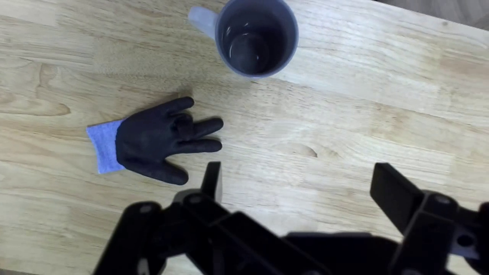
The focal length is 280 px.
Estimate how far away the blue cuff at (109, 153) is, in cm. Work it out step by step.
Actual span ≈ 7.2 cm
Endpoints: (103, 123), (114, 171)
Span in pixels = √((114 − 103)² + (171 − 123)²) = 49 px
Distance from the camera = focal length × actual span ÷ span in pixels = 280 × 7.2 ÷ 49 = 41.1 cm
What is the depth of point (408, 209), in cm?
12.6
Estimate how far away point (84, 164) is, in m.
0.419
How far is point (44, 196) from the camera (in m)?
0.424
